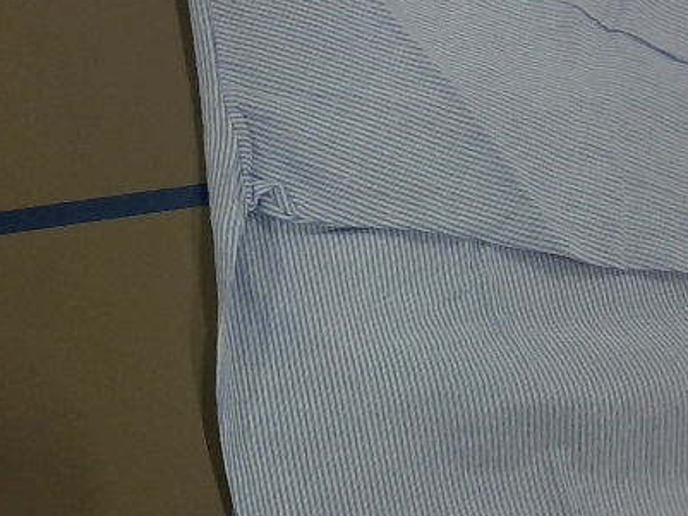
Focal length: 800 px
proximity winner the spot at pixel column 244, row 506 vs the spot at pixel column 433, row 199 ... the spot at pixel column 244, row 506
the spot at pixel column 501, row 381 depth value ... 33.0 centimetres
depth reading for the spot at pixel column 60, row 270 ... 31.1 centimetres
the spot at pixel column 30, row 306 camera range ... 30.5 centimetres
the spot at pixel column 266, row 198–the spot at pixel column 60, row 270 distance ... 8.9 centimetres
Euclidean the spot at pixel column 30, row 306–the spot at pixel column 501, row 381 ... 19.2 centimetres
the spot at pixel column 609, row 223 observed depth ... 36.4 centimetres
